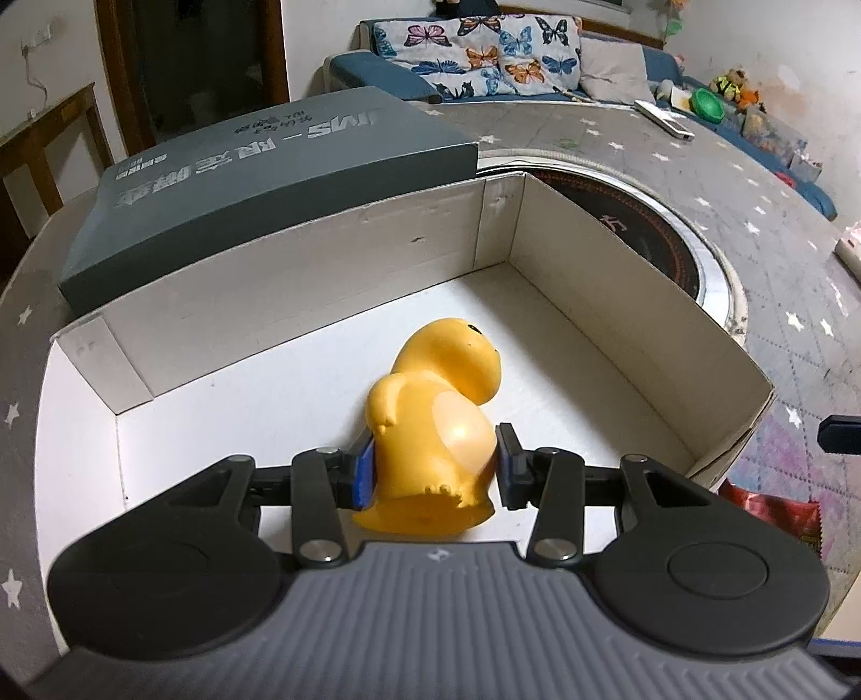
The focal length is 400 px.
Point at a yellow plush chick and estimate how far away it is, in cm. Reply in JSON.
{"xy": [435, 441], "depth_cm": 11.9}
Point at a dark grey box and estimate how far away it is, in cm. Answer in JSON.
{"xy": [222, 186], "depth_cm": 20.1}
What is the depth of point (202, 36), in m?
1.924
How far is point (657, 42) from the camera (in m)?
2.170
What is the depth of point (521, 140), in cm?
41.8
